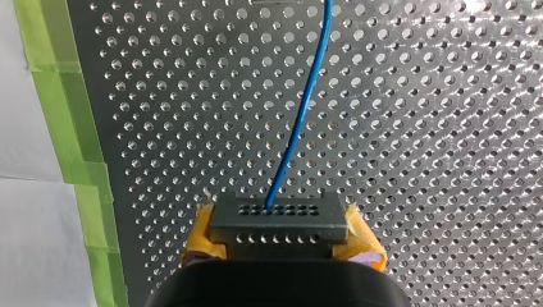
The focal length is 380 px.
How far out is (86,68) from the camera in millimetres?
361

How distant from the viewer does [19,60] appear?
0.364m

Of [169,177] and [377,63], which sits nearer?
[377,63]

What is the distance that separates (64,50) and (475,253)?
45.7 cm

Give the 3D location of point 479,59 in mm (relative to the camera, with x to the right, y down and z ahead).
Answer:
(177, -90, 333)

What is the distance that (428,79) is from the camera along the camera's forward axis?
1.130ft

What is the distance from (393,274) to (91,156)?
34.9 centimetres

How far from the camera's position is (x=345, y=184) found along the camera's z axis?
0.391 metres

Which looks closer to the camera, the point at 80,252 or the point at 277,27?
the point at 277,27

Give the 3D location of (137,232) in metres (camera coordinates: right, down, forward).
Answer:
(-0.152, 0.076, 0.435)

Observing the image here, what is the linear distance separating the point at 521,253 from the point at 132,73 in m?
0.435

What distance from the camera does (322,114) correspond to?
1.206 ft

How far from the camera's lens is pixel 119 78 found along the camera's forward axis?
36.3 centimetres

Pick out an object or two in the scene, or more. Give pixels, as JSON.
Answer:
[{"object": "blue cable", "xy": [304, 109]}, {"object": "dark connector", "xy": [279, 221]}]

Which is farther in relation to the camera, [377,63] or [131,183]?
[131,183]

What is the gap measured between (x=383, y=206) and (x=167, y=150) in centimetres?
22.9

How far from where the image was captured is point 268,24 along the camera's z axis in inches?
13.11

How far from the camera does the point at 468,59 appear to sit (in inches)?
13.09
